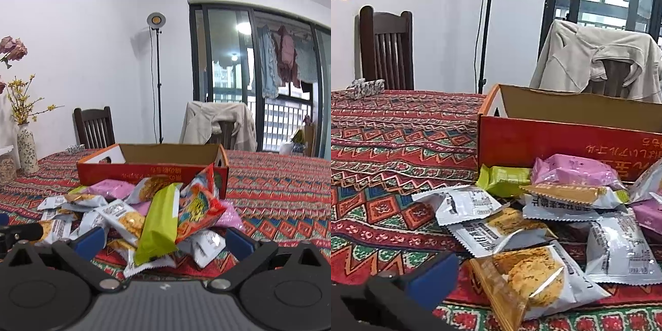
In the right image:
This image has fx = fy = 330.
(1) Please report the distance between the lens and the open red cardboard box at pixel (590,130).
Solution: 34cm
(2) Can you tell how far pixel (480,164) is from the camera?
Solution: 37cm
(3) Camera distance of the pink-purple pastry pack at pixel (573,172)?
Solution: 29cm
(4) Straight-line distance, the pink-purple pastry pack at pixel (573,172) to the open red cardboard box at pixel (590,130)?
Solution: 7cm
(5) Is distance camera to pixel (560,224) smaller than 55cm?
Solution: yes
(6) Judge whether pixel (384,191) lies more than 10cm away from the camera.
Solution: yes
